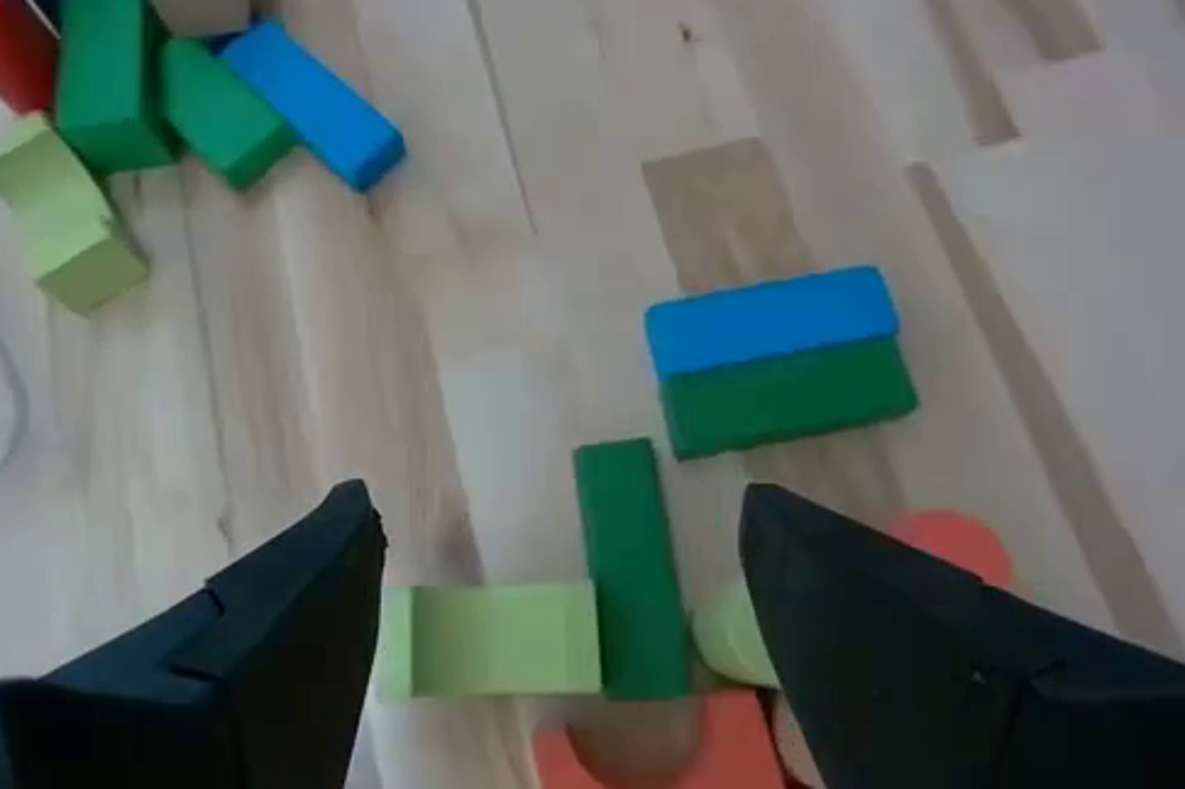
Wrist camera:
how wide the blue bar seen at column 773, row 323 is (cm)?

Approximately 2.3 centimetres.

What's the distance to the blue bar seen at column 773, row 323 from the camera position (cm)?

Approximately 25.1 centimetres.

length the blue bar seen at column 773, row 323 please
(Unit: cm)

Approximately 7.8 centimetres.

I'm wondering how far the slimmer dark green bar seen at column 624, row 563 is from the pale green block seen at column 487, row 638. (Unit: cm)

Approximately 4.6 centimetres.

